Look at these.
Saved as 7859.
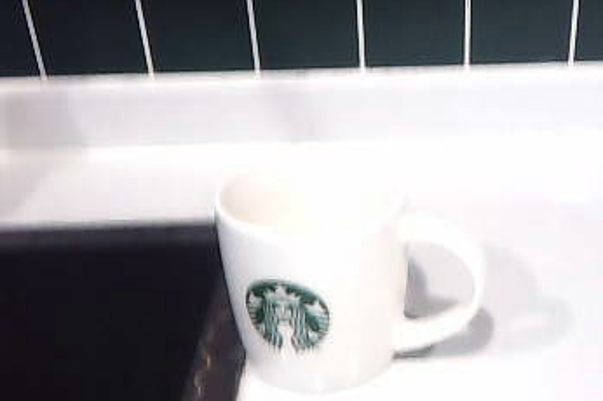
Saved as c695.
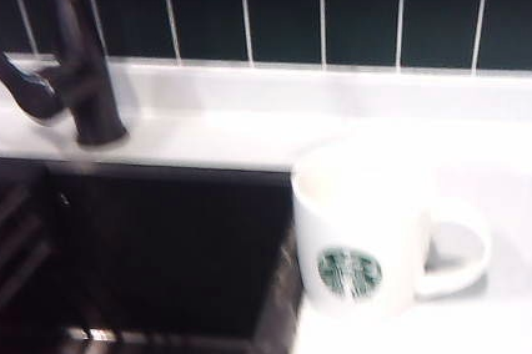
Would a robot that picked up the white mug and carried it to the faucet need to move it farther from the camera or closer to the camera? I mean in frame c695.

farther

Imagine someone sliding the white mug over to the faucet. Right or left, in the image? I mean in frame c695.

left

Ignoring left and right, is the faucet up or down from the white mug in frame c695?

up

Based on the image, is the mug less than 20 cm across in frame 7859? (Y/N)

Y

